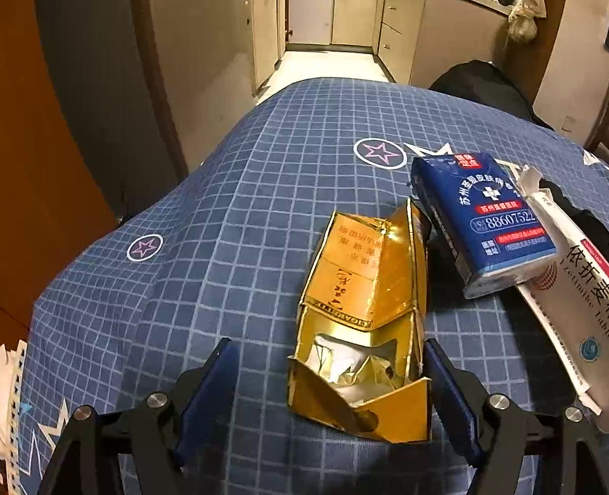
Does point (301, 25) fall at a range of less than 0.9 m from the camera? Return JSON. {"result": false}
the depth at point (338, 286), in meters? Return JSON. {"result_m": 0.115}
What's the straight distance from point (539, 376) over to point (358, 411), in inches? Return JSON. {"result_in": 4.1}
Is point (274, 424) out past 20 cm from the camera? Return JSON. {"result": false}
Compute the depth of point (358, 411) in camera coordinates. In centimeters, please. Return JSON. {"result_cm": 7.8}
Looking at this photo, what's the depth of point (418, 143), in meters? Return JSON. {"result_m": 0.217}
